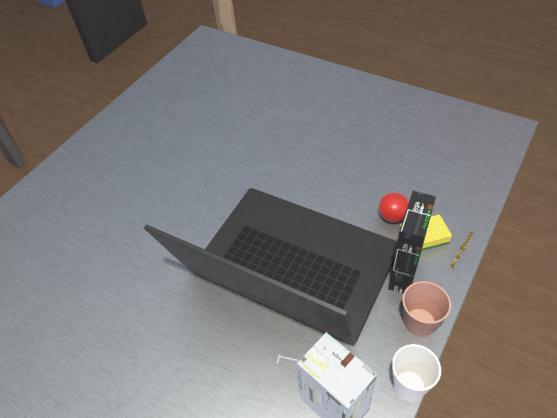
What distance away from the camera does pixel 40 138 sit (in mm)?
2515

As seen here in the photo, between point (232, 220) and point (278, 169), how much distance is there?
0.603ft

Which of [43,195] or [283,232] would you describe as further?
[43,195]

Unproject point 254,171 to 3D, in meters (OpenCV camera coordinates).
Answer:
(-0.056, -0.086, 1.186)

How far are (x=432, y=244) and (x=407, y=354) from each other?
26.7cm

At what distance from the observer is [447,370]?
1654 mm

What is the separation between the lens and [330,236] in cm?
104.1

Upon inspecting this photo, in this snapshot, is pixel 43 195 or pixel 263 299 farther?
pixel 43 195

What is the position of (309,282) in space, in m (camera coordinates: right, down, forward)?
(0.059, 0.141, 0.976)

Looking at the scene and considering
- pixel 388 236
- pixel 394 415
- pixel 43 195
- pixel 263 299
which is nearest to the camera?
pixel 394 415

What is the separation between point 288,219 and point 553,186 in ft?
4.981

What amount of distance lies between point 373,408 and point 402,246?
10.63 inches

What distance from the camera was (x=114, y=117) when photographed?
4.409 feet

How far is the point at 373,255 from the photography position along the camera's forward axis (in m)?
1.005

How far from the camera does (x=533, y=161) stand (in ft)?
7.191

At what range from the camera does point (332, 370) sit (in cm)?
72.0

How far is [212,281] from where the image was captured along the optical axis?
100.3 cm

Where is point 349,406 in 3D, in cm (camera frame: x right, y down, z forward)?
(9.6, 26.7, 68.8)

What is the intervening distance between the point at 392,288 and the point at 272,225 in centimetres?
27.8

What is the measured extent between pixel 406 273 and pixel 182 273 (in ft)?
1.444

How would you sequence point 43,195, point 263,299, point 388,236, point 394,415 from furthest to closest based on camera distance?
1. point 43,195
2. point 388,236
3. point 263,299
4. point 394,415

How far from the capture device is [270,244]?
104.0 centimetres
